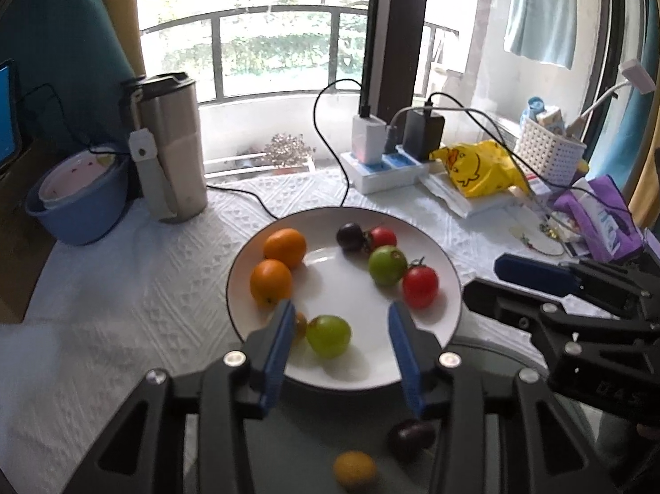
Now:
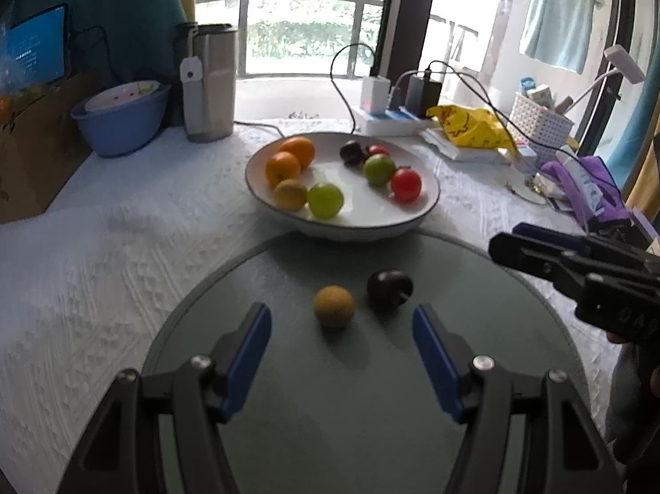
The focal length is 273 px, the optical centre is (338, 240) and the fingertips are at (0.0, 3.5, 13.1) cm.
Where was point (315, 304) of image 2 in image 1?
[336, 474]
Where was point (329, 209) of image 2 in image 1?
[335, 349]
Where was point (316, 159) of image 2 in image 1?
[309, 252]
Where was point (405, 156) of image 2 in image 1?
[415, 236]
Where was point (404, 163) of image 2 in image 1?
[416, 252]
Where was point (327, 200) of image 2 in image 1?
[331, 341]
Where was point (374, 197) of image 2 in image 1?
[383, 302]
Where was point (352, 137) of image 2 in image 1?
[350, 213]
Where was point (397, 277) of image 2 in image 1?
[419, 431]
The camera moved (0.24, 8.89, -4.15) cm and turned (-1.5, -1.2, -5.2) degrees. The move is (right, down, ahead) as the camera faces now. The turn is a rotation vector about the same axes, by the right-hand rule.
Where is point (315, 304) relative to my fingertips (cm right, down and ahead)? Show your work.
Same point in image 1: (336, 474)
Lens distortion: too large to triangulate
Estimated depth ≈ 15.2 cm
Right of the camera = (x − centre x) × depth ÷ focal length = (315 − 338) × 15.2 ÷ 273 = -1.3 cm
Down from the camera = (y − centre y) × depth ÷ focal length = (304 − 240) × 15.2 ÷ 273 = 3.6 cm
Offset = (right, down, depth) − fingertips = (-1.3, 3.6, 15.2) − (0.0, 3.5, 13.1) = (-1.3, 0.1, 2.1) cm
Between the fingers? no
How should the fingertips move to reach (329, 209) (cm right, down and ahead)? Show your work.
Same point in image 1: (335, 349)
Lens distortion: small
Corrected for the turn = (335, 349) rotated by (1.5, 1.2, 5.2) degrees = (331, 340)
Parallax in y = 340 − 209 = 131 px
Pixels from centre = 340 − 240 = 100 px
Depth = (focal length × move down − pixels from centre × move ahead) ÷ parallax = (273 × 8.89 − 100 × (-4.15)) ÷ 131 = (2426.97 − (-415)) ÷ 131 = 2841.97 ÷ 131 = 21.7 cm
Right of the camera = (x − centre x) × depth ÷ focal length = (329 − 338) × 21.7 ÷ 273 = -0.7 cm
Down from the camera = (y − centre y) × depth ÷ focal length = (209 − 240) × 21.7 ÷ 273 = -2.5 cm
Offset = (right, down, depth) − fingertips = (-0.7, -2.5, 21.7) − (0.0, 3.5, 13.1) = (-0.7, -6.0, 8.6) cm
Between the fingers? no
